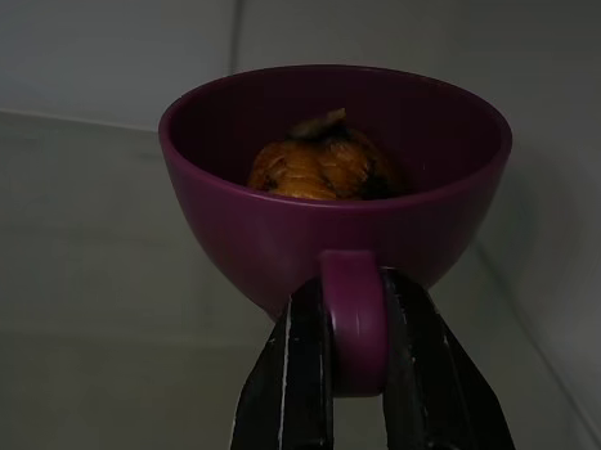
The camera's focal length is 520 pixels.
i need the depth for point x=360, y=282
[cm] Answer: ~9.5 centimetres
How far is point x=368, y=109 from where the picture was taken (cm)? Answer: ~18.8 centimetres
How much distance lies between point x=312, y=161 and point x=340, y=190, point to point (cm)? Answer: ~1.5 centimetres
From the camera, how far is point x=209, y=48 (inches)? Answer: ~11.4 inches
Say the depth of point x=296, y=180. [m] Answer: ~0.148 metres
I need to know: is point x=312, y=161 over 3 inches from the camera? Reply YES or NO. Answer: YES
